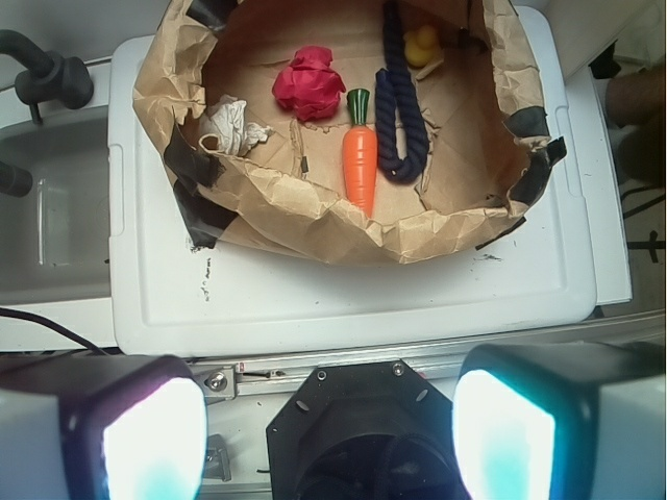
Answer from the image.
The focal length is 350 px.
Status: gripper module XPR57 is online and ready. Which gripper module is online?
Gripper module XPR57 is online.
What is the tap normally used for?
Running water into the sink.
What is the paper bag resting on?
The paper bag is resting on a white plastic lid or board beside a sink.
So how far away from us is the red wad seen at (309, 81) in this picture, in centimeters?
25.8 cm
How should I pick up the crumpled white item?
Pinch it gently from above.
